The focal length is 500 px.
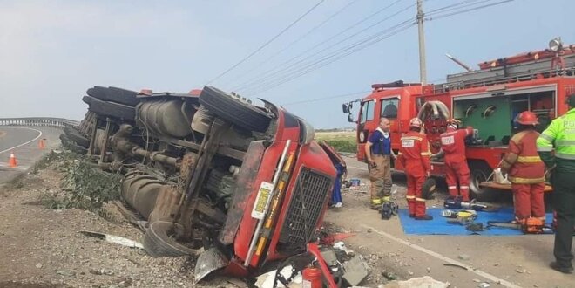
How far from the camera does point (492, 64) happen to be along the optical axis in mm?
10234

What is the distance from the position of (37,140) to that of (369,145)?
26.7 meters

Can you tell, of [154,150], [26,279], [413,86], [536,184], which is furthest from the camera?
[413,86]

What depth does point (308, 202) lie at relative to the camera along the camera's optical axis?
512 centimetres

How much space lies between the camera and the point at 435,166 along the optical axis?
420 inches

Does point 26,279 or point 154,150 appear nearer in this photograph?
point 26,279

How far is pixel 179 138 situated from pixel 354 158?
50.3 feet

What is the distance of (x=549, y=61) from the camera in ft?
28.6

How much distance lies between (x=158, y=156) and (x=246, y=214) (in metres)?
3.48

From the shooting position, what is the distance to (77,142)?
12.3m

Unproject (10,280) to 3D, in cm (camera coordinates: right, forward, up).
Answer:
(-225, 409, -111)

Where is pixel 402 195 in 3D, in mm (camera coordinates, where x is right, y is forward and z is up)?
(2487, 10945, -1106)

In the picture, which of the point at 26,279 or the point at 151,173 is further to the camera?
the point at 151,173

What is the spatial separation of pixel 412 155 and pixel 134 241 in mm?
4540

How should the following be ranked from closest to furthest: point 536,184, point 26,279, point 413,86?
point 26,279 → point 536,184 → point 413,86

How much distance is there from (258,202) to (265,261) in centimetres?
60

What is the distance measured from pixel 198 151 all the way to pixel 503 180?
534 centimetres

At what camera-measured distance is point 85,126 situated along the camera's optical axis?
12461 millimetres

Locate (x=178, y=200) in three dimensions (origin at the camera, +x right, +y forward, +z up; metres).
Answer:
(-1.25, 5.76, -0.64)

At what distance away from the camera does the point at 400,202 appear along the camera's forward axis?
9.93m

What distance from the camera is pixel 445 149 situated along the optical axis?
31.1 ft

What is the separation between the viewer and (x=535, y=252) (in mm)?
5906

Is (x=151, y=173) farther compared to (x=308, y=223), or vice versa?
(x=151, y=173)
